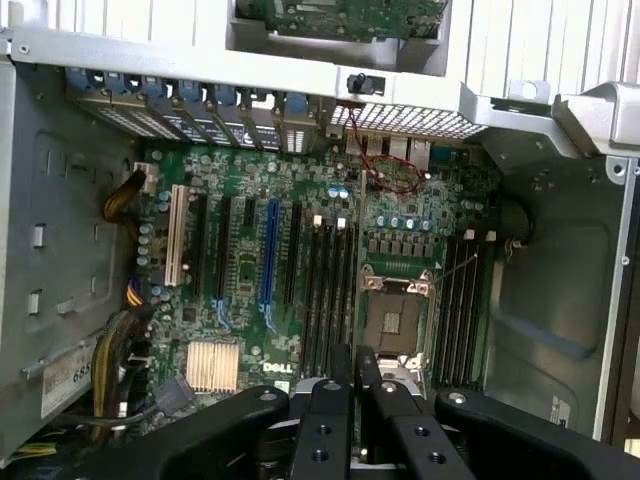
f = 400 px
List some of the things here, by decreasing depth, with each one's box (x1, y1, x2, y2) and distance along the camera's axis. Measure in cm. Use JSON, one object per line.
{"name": "green motherboard", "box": [137, 141, 501, 405], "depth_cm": 35.2}
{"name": "metal computer case", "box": [0, 28, 640, 458], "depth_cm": 28.0}
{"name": "black cable bundle", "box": [102, 170, 146, 240], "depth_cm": 27.7}
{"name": "black cable bundle", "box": [92, 310, 142, 439], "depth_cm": 26.8}

